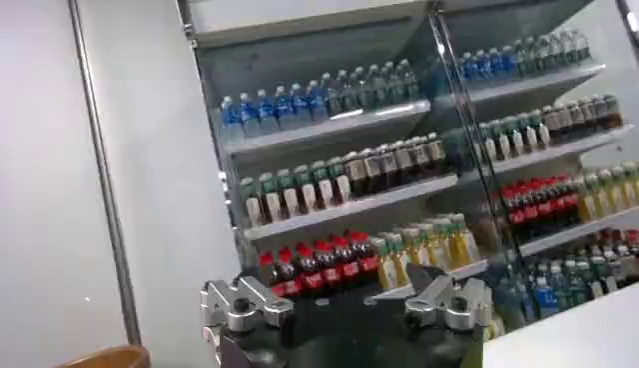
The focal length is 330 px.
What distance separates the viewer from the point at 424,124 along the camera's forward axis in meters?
1.50

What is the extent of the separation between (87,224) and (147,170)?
386 millimetres

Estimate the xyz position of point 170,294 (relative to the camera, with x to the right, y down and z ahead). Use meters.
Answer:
(-0.747, 0.528, 1.630)

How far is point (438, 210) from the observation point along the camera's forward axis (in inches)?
61.94

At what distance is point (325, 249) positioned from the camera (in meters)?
1.25

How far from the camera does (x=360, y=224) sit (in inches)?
63.44

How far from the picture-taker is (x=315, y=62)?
147.1 centimetres

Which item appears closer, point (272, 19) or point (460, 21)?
point (272, 19)

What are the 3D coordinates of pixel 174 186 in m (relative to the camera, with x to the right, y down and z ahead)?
(-0.763, -0.009, 1.714)

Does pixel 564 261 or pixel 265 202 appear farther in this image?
pixel 564 261

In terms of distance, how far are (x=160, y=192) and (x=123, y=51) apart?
0.82m

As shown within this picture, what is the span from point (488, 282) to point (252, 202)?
1.00 m

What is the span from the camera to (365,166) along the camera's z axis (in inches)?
52.04

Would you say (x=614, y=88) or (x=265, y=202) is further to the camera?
(x=614, y=88)

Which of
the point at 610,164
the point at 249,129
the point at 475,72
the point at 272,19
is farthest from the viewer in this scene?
the point at 610,164

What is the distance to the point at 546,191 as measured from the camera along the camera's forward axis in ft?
4.72

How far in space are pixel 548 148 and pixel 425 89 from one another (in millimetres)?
617

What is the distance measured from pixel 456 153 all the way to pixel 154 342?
1648 millimetres

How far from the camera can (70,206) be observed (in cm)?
163.8

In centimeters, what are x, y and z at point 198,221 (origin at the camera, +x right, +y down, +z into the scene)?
(-63.0, 17.2, 169.6)

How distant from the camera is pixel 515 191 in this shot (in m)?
1.44

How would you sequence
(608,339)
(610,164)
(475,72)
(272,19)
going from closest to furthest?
1. (608,339)
2. (272,19)
3. (475,72)
4. (610,164)

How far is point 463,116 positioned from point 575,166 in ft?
3.60
